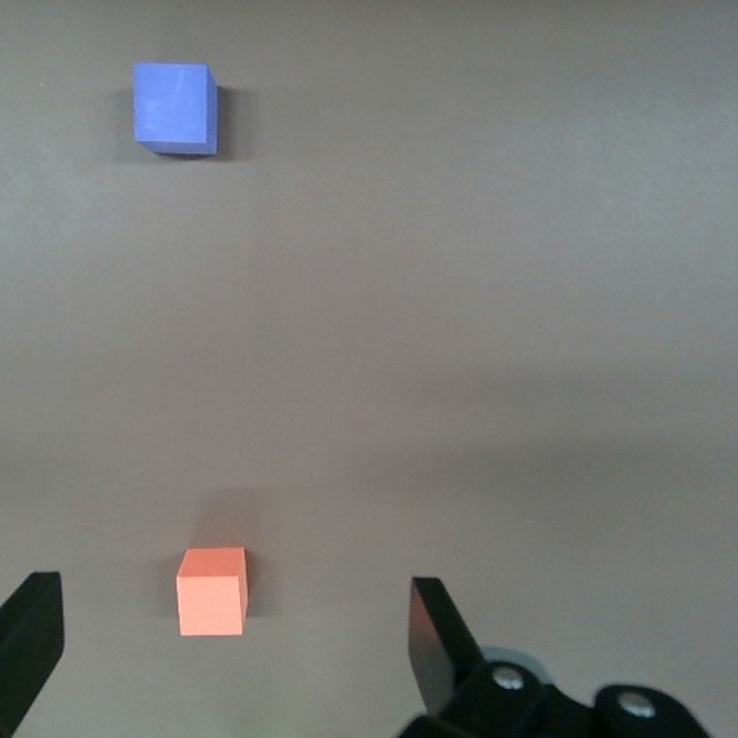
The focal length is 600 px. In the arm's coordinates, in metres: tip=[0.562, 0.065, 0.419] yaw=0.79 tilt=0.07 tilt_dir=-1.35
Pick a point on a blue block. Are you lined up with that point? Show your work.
Blue block: pixel (176, 96)
Going straight down, the gripper lands at: (281, 357)
Error right in the image: about -0.082 m
Error up in the image: about 0.225 m
Image right, in the arm's axes = (cos(yaw), sin(yaw)) = (cos(0.79), sin(0.79)) = (0.704, 0.710)
Image up, in the arm's axes = (-sin(yaw), cos(yaw)) = (-0.710, 0.704)
Move = error right * image right + error up * image up = -0.082 * (0.704, 0.710) + 0.225 * (-0.710, 0.704) = (-0.217, 0.100) m
New position = tip + move = (0.562, 0.065) + (-0.217, 0.100) = (0.345, 0.165) m
Distance to move = sqrt((-0.217)^2 + 0.100^2) = 0.239 m
Lined up (within 0.02 m)? 0.239 >= 0.02, so no
